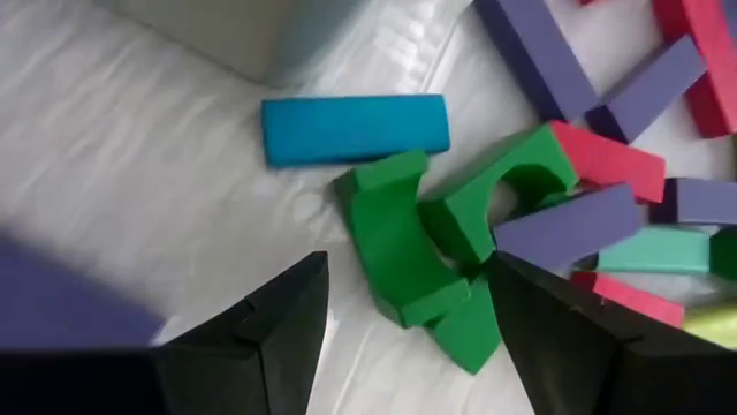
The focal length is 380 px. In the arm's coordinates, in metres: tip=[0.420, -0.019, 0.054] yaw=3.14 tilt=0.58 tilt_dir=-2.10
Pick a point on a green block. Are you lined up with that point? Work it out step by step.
Green block: at (418, 288)
Going straight down, the gripper lands at: (351, 268)
Gap right in the picture ≈ 0.019 m
Gap up in the picture ≈ -0.007 m
Picture right, in the arm's axes = (cos(yaw), sin(yaw)) = (cos(3.14), sin(3.14)) = (-1.000, 0.002)
Picture up, in the arm's axes = (-sin(yaw), cos(yaw)) = (-0.002, -1.000)
Move = gap right × picture right + gap up × picture up = 0.019 × (-1.000, 0.002) + (-0.007) × (-0.002, -1.000) = (-0.019, 0.007) m
Goal = tip + move = (0.420, -0.019) + (-0.019, 0.007) = (0.401, -0.012) m
Length of the move = √((-0.019)² + 0.007²) = 0.02025 m
Lined up (within 0.02 m)? 0.02025 ≥ 0.02, so no
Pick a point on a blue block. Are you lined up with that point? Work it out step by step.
Blue block: at (354, 128)
Going straight down, the gripper lands at: (351, 268)
Gap right in the picture ≈ -0.005 m
Gap up in the picture ≈ 0.054 m
Picture right, in the arm's axes = (cos(yaw), sin(yaw)) = (cos(3.14), sin(3.14)) = (-1.000, 0.002)
Picture up, in the arm's axes = (-sin(yaw), cos(yaw)) = (-0.002, -1.000)
Move = gap right × picture right + gap up × picture up = -0.005 × (-1.000, 0.002) + 0.054 × (-0.002, -1.000) = (0.005, -0.054) m
Goal = tip + move = (0.420, -0.019) + (0.005, -0.054) = (0.425, -0.073) m
Length of the move = √(0.005² + (-0.054)²) = 0.054 m
Lined up (within 0.02 m)? 0.054 ≥ 0.02, so no
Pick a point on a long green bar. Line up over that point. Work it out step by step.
Long green bar: at (666, 249)
Going straight down, the gripper lands at: (351, 268)
Gap right in the picture ≈ 0.161 m
Gap up in the picture ≈ 0.008 m
Picture right, in the arm's axes = (cos(yaw), sin(yaw)) = (cos(3.14), sin(3.14)) = (-1.000, 0.002)
Picture up, in the arm's axes = (-sin(yaw), cos(yaw)) = (-0.002, -1.000)
Move = gap right × picture right + gap up × picture up = 0.161 × (-1.000, 0.002) + 0.008 × (-0.002, -1.000) = (-0.161, -0.008) m
Goal = tip + move = (0.420, -0.019) + (-0.161, -0.008) = (0.259, -0.027) m
Length of the move = √((-0.161)² + (-0.008)²) = 0.161 m
Lined up before moving (within 0.02 m)? 0.161 ≥ 0.02, so no
